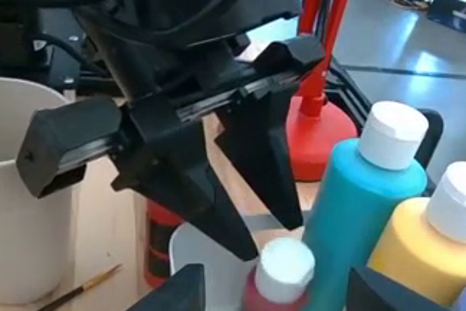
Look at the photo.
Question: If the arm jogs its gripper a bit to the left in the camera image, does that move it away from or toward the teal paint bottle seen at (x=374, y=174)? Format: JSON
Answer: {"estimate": "away from"}

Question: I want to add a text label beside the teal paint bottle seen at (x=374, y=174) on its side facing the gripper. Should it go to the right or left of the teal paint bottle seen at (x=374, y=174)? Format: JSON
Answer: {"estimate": "left"}

